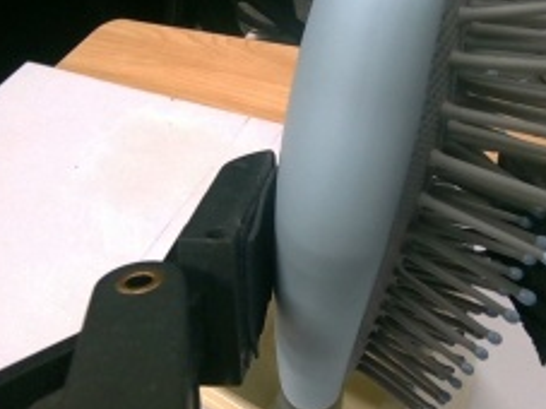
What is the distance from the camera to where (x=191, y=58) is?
0.487 metres

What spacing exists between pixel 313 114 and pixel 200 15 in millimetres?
1561

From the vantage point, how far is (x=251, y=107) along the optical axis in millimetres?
420

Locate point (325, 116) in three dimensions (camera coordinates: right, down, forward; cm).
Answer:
(0.7, -1.2, 7.2)

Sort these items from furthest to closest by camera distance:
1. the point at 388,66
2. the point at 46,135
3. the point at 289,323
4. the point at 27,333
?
the point at 46,135
the point at 27,333
the point at 289,323
the point at 388,66

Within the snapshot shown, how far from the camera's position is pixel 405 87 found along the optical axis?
6.8 cm

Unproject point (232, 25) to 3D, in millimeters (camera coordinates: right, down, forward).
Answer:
(-116, -526, 1535)

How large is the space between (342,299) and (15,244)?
0.348 metres

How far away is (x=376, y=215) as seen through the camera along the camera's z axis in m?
0.075

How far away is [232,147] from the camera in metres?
0.369

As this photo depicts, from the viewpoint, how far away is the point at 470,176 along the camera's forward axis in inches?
3.29

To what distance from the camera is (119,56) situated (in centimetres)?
52.6

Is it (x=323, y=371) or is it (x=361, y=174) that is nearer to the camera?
(x=361, y=174)

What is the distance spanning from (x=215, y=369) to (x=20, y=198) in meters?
0.369

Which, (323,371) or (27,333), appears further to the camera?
(27,333)

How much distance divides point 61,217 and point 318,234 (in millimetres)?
339

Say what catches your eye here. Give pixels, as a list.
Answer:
- bristles (506, 181)

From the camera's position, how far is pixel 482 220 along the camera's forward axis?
0.277 ft
